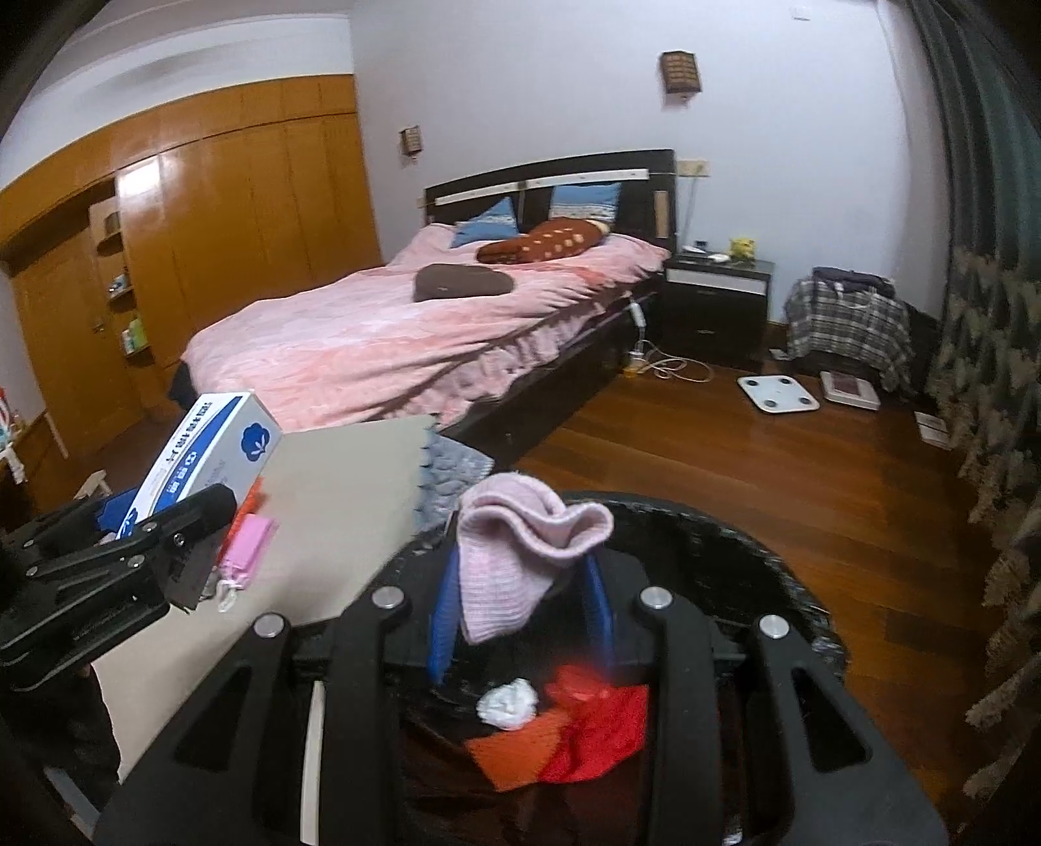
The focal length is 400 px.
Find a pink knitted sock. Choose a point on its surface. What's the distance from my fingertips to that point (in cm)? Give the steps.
Where the fingertips would meet: at (525, 536), depth ≈ 12.9 cm
Pink knitted sock: at (521, 554), depth ≈ 10.6 cm
Ahead = object depth - fingertip depth = 10.6 - 12.9 = -2.3 cm
Right of the fingertips ≈ -0.1 cm
Down from the fingertips ≈ -0.1 cm
Distance = sqrt(ahead^2 + right^2 + down^2) = sqrt((-2.3)^2 + (-0.1)^2 + (-0.1)^2) = 2.3 cm
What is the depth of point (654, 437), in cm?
128.7
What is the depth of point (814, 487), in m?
0.951
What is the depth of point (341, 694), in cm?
5.1
